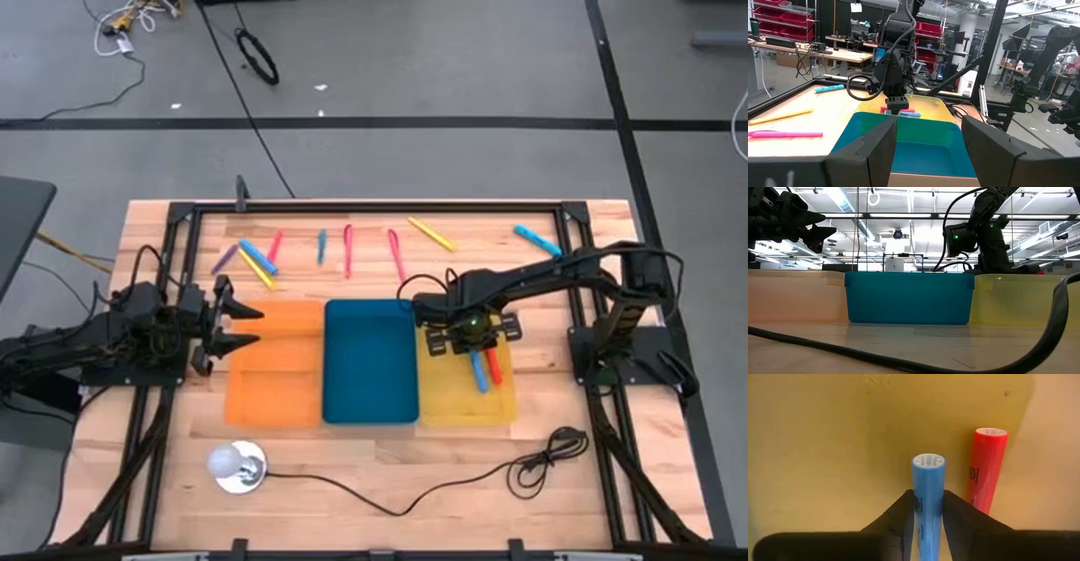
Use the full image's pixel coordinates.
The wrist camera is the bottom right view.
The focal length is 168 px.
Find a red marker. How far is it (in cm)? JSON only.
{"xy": [988, 470], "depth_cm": 9.8}
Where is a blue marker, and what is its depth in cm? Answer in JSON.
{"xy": [928, 486], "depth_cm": 8.9}
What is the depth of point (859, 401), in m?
0.09
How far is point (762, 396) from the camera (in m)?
0.08
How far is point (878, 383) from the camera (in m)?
0.09
